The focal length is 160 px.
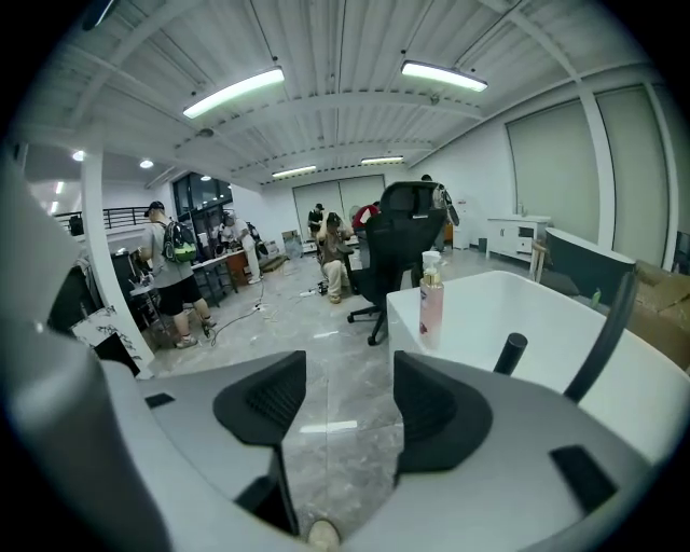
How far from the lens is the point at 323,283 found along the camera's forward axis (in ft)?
8.163

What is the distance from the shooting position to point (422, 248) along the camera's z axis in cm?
92.8

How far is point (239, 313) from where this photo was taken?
203.4 cm

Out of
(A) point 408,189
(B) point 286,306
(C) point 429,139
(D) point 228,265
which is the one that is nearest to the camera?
(A) point 408,189

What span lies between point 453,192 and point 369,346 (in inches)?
175.51

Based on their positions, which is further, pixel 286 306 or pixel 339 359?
pixel 286 306

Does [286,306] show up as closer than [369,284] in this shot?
No

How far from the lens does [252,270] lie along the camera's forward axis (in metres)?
3.242

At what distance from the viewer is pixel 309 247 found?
5573 mm

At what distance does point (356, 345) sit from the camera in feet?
4.024

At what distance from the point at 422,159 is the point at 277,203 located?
494.1 centimetres

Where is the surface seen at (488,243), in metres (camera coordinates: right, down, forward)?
(2.546, -0.565, 2.402)

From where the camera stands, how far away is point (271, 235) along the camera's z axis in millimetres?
5326

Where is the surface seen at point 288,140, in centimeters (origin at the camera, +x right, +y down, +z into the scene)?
(-126.5, -280.4, 274.6)

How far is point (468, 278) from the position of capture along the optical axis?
2.430ft

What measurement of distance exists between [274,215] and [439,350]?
5962mm

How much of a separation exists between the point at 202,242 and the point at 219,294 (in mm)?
4827

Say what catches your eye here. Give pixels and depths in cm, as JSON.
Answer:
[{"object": "black office chair", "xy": [405, 233], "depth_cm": 80.6}]
